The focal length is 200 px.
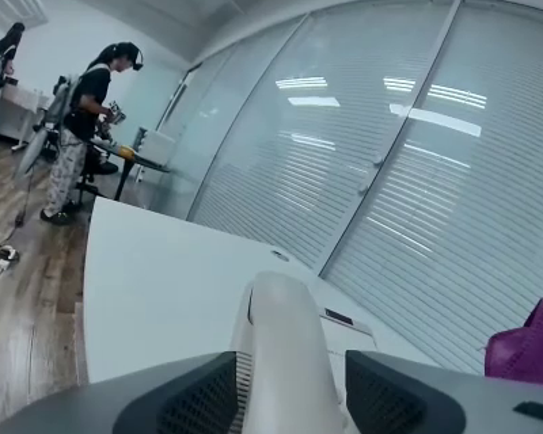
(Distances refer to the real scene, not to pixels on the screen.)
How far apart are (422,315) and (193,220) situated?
4.492ft

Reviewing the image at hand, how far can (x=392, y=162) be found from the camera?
620mm

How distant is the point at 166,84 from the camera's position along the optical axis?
3384 mm

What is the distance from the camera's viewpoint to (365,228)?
62.0 cm

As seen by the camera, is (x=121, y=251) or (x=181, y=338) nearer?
(x=181, y=338)

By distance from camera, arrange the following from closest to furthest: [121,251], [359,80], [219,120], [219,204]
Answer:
[121,251] < [359,80] < [219,204] < [219,120]

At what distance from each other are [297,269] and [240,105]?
4.253ft

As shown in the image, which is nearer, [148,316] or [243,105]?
[148,316]

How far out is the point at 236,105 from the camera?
1.476m

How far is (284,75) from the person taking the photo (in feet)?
3.962

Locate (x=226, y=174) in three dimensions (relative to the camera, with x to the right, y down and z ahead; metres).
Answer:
(-0.276, -0.262, 1.260)

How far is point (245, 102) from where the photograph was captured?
4.620ft

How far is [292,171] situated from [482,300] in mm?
817

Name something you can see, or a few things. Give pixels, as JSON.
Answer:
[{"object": "glass wall", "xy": [474, 179]}, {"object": "handset", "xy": [277, 328]}]

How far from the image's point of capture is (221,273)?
345mm

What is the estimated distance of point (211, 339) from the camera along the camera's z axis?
178 millimetres

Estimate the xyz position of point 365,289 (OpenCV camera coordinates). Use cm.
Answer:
(28.8, 21.8, 56.0)

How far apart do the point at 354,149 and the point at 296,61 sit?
0.887m
